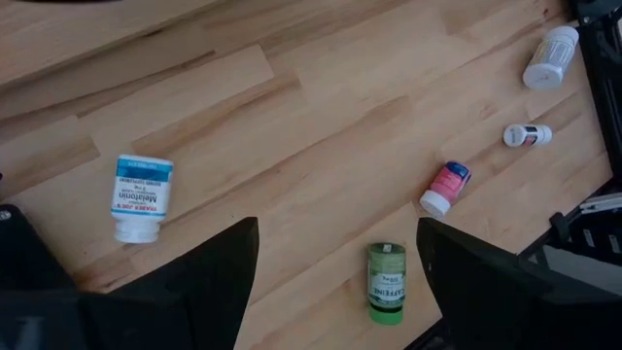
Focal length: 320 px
the white cylindrical bottle at 143,173 max extent: 82 millimeters
the white cylindrical bottle at 143,173 z-depth: 300 millimeters
